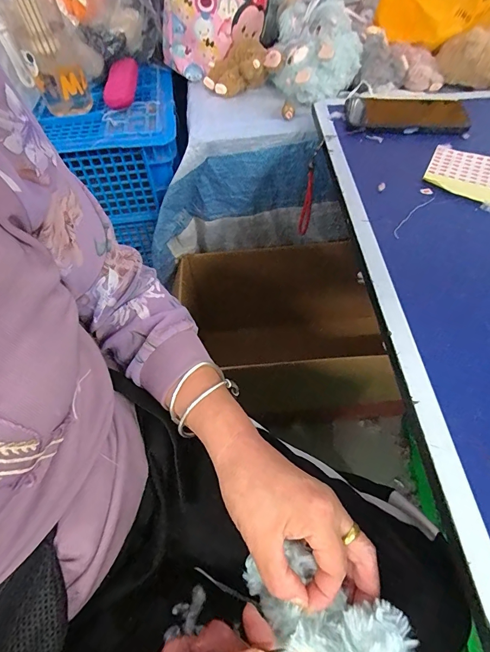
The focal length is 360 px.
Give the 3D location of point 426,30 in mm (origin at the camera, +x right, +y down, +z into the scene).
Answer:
(295, -480, 577)

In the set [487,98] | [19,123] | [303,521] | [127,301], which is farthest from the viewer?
[487,98]

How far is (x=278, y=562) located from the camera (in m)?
0.250

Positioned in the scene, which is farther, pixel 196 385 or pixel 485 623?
pixel 196 385

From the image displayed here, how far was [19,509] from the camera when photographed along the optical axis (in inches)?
9.74

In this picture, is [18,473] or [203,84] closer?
[18,473]

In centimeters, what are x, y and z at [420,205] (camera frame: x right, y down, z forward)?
(20.5, -14.0, 41.5)

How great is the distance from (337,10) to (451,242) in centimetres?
45.9

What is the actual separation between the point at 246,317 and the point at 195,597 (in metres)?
0.660

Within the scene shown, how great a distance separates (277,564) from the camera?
0.819 feet

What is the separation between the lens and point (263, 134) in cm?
56.3

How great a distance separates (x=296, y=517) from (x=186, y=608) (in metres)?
0.165

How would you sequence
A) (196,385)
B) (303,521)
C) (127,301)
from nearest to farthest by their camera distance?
(303,521) → (196,385) → (127,301)

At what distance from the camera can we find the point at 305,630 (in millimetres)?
253

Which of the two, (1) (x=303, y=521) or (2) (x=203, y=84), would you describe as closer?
(1) (x=303, y=521)

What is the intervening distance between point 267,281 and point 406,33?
52.0 cm

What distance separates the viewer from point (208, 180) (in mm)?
622

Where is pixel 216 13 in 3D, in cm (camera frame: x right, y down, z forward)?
(-4.7, -51.5, 58.6)

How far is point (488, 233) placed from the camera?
0.396 m

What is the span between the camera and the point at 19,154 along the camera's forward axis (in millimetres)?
201

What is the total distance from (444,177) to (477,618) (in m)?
0.440

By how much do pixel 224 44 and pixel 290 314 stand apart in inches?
21.77

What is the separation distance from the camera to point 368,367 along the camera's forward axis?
58.9 centimetres
